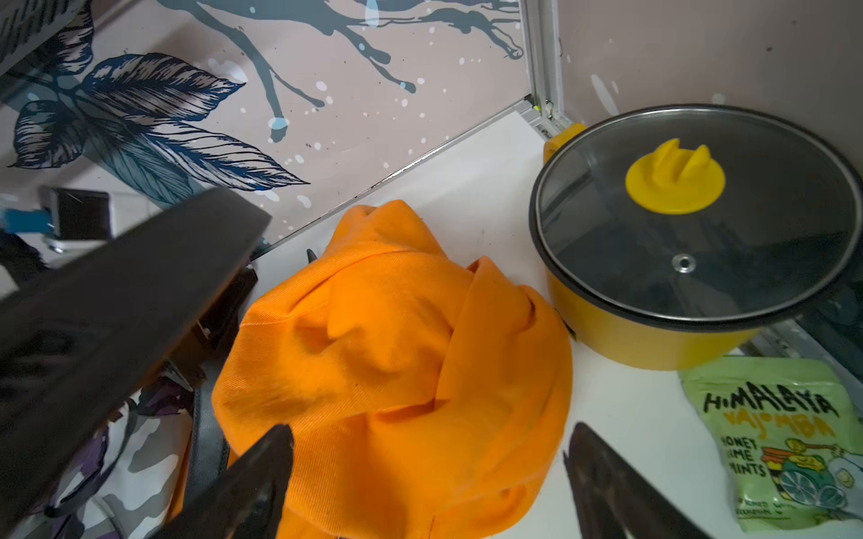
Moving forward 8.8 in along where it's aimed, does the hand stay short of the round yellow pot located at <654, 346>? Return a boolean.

false

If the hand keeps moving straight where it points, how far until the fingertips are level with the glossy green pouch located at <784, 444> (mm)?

69 mm more.

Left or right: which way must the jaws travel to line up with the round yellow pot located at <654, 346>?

Right, judging by the image.

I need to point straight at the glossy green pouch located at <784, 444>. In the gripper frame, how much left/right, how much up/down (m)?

The gripper should go 0.23 m to the right and 0.10 m down.

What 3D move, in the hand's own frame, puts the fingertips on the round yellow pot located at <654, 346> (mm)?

Using the gripper's own axes, the move from the fingertips to the round yellow pot located at <654, 346> is 150 mm to the right, 48 mm down and 98 mm forward.

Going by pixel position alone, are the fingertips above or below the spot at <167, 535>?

In the picture, the fingertips are above the spot at <167, 535>.

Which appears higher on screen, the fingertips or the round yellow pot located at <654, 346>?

The round yellow pot located at <654, 346> is higher in the picture.

